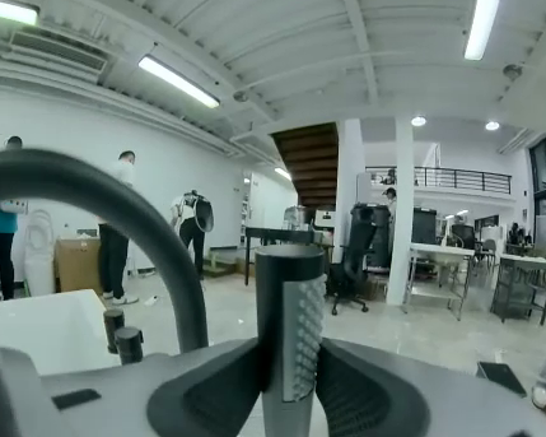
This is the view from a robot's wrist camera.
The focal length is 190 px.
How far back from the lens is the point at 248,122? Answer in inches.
146.6 inches.

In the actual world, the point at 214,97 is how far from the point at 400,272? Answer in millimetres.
3374 millimetres.

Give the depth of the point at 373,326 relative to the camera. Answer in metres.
1.489 metres.

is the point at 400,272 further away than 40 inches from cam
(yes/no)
Yes.

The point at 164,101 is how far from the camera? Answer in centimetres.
294.0 centimetres.

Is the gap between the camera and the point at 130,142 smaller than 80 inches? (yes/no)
No.

